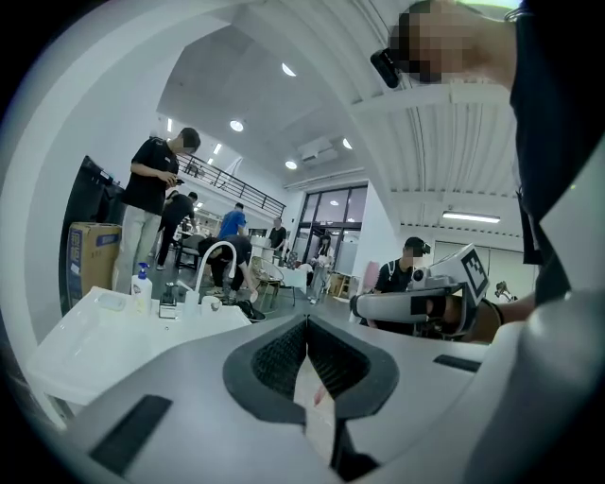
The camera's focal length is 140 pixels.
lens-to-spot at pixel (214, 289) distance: 1.97 m
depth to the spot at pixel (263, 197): 6.67 m
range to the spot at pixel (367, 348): 0.06 m
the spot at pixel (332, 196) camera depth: 6.33 m
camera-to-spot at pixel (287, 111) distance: 3.60 m
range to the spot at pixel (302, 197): 7.18 m
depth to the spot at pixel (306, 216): 6.96 m
